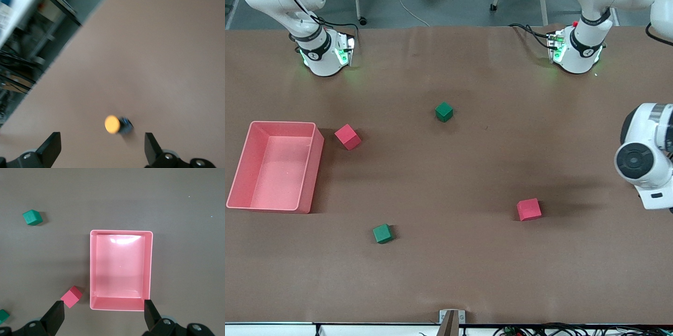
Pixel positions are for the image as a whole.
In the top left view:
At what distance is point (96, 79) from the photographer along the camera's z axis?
1.678 feet

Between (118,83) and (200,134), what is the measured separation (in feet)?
0.83

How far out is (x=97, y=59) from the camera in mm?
538

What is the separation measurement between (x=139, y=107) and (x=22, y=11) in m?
1.62

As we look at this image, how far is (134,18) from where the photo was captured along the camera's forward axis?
498 millimetres

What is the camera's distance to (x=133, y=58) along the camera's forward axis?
0.45 metres

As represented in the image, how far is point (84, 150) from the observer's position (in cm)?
44.8

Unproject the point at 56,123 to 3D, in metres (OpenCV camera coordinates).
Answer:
(-0.224, 0.156, 0.562)

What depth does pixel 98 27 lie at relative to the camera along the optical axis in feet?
1.94

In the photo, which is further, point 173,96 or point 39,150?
point 173,96

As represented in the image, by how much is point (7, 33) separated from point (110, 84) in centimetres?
156.8

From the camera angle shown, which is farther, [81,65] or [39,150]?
[81,65]

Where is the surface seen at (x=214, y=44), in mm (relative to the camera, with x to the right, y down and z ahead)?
(240, -94, 338)

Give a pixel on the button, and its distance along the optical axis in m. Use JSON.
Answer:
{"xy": [118, 125], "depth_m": 0.323}

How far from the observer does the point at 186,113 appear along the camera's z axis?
32.5 cm

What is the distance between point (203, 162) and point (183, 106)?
0.863ft

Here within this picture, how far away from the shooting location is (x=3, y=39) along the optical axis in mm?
1484
